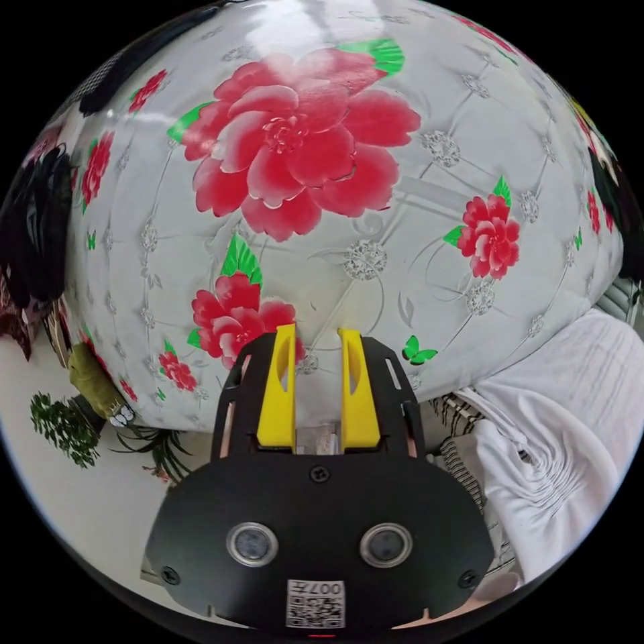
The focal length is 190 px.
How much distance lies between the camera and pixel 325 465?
0.160 ft

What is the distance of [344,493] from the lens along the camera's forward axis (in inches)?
1.62

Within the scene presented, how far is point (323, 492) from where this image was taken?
0.041 metres

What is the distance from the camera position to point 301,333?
0.625ft
